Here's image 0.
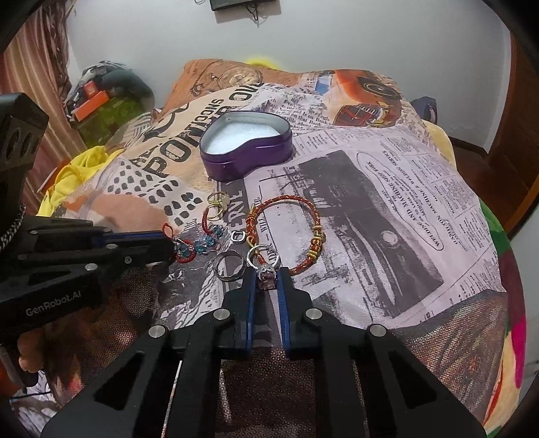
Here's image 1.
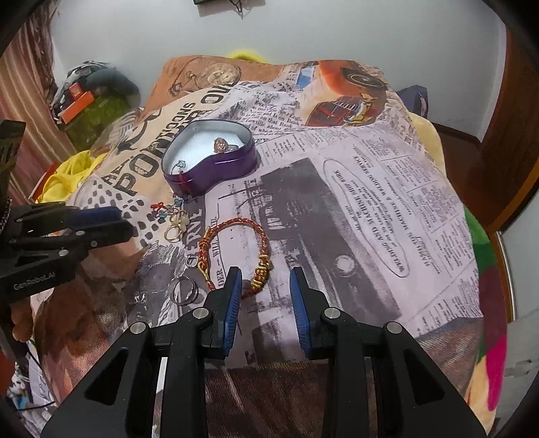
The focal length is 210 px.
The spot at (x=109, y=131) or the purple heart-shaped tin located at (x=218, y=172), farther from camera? The spot at (x=109, y=131)
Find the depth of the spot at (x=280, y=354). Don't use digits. Four inches
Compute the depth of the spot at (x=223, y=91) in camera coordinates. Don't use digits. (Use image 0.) Fourteen inches
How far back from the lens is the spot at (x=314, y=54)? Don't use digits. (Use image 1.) Thirty-eight inches
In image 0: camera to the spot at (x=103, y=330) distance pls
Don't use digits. Four inches
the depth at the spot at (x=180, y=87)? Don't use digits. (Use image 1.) Eighteen inches
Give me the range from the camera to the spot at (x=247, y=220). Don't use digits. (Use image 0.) Six inches
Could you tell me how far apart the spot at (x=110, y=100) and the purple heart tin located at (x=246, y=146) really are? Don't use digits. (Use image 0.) Sixty-five inches
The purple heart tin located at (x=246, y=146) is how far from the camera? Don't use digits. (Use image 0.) Eight inches
